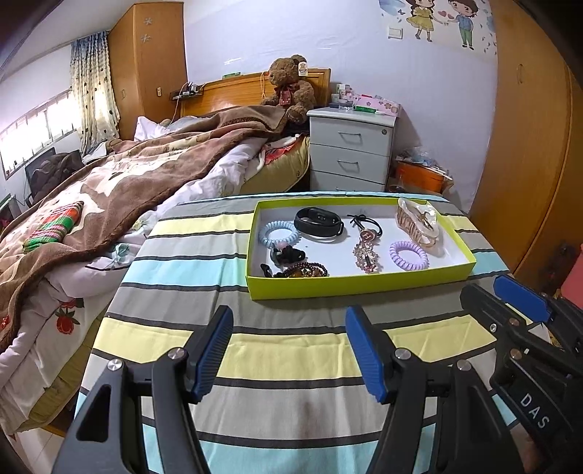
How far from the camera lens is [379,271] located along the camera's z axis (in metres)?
0.24

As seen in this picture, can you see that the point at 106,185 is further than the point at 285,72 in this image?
No

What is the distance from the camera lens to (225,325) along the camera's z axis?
0.10m

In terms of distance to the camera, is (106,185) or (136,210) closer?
(136,210)

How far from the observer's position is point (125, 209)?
0.48 metres

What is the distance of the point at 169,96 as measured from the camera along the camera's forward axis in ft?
4.94

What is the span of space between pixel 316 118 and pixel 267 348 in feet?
3.29

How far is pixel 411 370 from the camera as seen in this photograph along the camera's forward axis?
0.06 meters

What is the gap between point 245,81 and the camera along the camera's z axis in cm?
129.8

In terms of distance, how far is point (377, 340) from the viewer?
8.3 cm

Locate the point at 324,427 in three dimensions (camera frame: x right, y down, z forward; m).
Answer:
(0.028, 0.133, 0.129)

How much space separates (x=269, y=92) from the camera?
128.2cm

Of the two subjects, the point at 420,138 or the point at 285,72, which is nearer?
the point at 285,72

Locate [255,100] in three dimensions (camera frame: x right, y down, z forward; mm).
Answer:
(-236, -1105, 1361)

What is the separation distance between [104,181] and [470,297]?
3.726 ft

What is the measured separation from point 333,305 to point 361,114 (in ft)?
3.27

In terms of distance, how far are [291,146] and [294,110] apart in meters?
0.20
